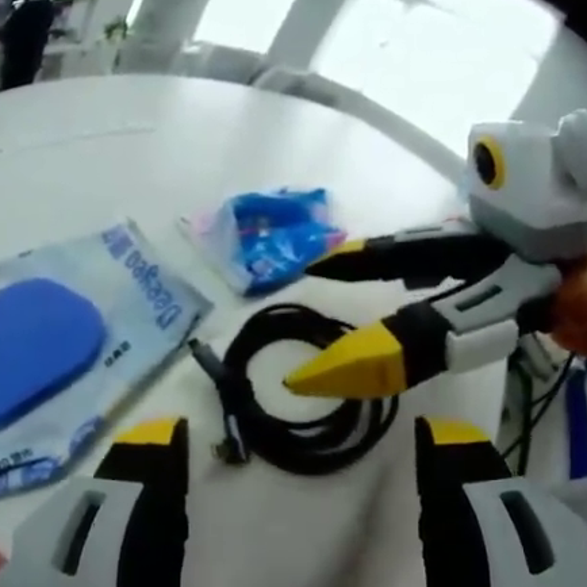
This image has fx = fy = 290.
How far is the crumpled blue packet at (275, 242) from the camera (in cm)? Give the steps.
True size: about 7.6 cm
Edges: (246, 193), (297, 278)
Size in the image = sqrt((297 - 246)^2 + (278 - 193)^2) = 99 px
Depth = focal length * true size / size in the image = 290 * 7.6 / 99 = 22.3 cm
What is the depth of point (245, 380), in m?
0.14
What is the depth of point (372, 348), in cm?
9.9
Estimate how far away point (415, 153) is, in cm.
193.2
